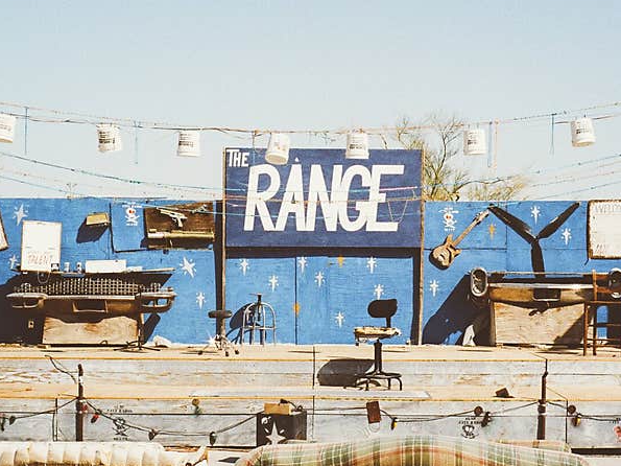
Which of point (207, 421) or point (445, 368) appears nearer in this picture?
point (207, 421)

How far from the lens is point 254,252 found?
14.9 m

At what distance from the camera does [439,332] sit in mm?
14704

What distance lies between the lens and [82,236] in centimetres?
1499

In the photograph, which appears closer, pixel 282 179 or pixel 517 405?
pixel 517 405

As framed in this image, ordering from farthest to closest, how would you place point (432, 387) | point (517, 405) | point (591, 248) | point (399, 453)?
point (591, 248) → point (432, 387) → point (517, 405) → point (399, 453)

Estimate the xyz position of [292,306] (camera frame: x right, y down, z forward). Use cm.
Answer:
(-32, 134, 1474)

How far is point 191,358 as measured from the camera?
11893 millimetres

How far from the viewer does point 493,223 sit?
14821mm

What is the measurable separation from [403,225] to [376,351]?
4.36m

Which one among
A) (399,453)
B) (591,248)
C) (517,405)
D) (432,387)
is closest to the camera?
(399,453)

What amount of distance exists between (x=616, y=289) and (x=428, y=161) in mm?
15583

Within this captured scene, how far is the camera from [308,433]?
9.62 metres

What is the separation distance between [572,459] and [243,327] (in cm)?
1037

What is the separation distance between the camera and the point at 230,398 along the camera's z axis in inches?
388

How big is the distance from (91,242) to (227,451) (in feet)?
21.5

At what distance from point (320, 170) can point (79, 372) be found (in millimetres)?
6861

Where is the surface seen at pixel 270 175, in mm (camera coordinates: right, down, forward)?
(-728, -1064, 15015)

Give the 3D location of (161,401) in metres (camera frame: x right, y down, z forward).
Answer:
(-1.81, 2.05, 9.80)

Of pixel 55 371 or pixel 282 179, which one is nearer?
pixel 55 371

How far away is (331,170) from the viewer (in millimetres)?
15012

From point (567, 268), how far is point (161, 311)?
291 inches

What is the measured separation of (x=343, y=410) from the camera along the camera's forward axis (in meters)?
9.71
